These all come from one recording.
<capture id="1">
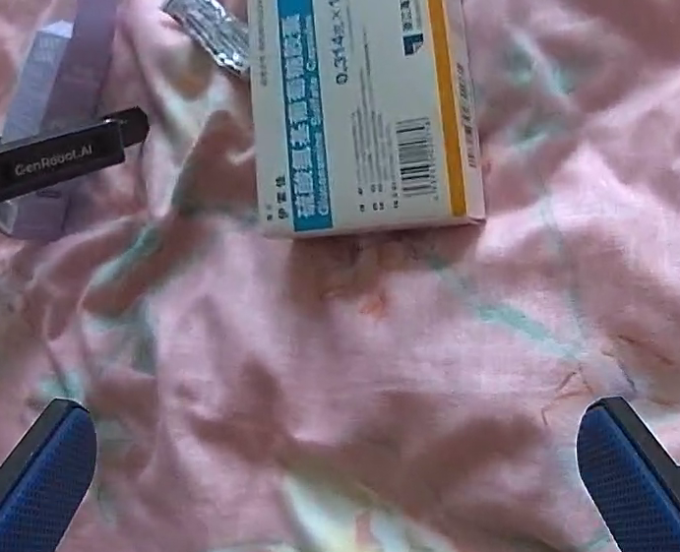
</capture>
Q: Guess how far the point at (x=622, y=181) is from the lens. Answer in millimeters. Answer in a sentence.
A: The point at (x=622, y=181) appears at a camera distance of 184 millimetres.
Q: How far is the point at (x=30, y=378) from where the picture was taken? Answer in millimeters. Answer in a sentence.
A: The point at (x=30, y=378) has a depth from the camera of 304 millimetres.
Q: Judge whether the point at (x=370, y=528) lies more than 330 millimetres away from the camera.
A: nope
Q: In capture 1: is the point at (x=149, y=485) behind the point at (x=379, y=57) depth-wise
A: yep
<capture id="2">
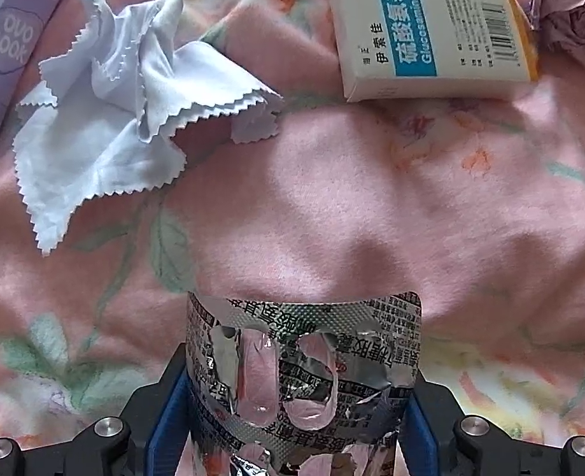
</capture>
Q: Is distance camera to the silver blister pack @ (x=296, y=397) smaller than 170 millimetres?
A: yep
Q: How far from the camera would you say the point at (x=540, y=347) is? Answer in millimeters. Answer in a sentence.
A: The camera is separated from the point at (x=540, y=347) by 142 millimetres.
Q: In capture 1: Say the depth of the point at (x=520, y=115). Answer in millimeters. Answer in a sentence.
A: Measured from the camera, the point at (x=520, y=115) is 203 millimetres away.
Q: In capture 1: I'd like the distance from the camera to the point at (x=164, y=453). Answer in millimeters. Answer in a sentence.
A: The point at (x=164, y=453) lies at roughly 254 millimetres from the camera.
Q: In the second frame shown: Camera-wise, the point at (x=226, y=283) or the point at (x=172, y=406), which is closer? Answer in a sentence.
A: Of the point at (x=226, y=283) and the point at (x=172, y=406), the camera is closer to the point at (x=172, y=406).
